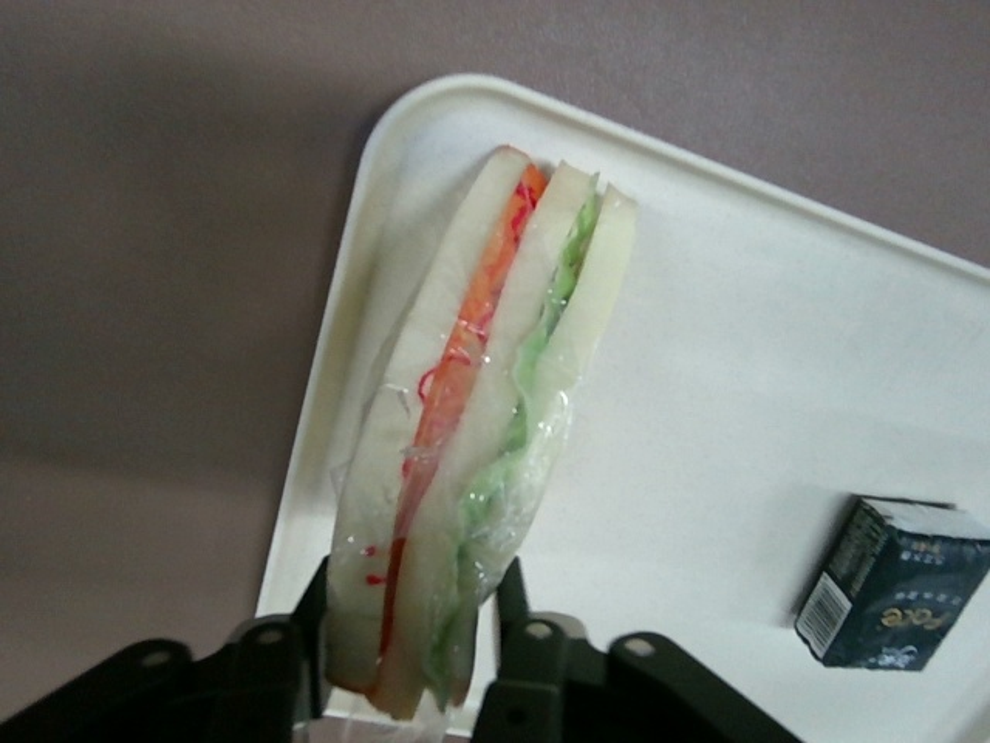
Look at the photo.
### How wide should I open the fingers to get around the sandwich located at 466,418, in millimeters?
Something like 42 millimeters.

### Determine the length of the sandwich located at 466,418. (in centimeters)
Somewhere around 13.5 centimeters.

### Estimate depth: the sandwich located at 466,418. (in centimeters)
It's roughly 12.9 centimeters from the lens.

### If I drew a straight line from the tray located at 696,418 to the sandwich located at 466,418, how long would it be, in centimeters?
Estimated: 13.2 centimeters.

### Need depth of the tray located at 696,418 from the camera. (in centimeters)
23.2 centimeters, roughly.

